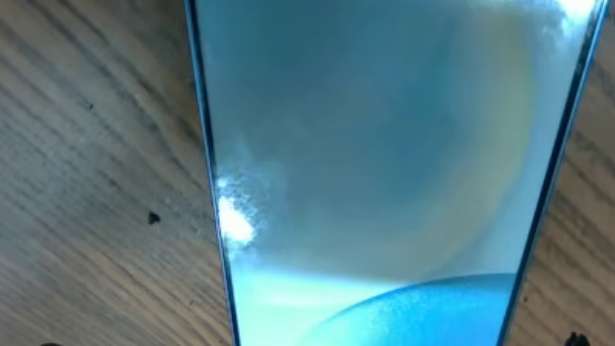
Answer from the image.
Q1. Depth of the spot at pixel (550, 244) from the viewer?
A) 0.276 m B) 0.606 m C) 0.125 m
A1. C

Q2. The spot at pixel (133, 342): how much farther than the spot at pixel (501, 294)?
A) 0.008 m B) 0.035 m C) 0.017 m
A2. B

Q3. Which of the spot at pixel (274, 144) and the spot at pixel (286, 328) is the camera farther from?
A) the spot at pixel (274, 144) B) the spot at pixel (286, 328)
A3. B

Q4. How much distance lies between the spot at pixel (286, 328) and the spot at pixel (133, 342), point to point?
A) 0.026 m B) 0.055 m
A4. B

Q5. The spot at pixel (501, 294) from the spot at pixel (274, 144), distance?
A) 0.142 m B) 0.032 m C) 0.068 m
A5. C

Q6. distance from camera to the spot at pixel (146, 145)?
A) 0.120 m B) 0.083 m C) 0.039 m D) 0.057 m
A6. A

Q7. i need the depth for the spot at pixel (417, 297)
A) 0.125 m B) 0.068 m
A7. A

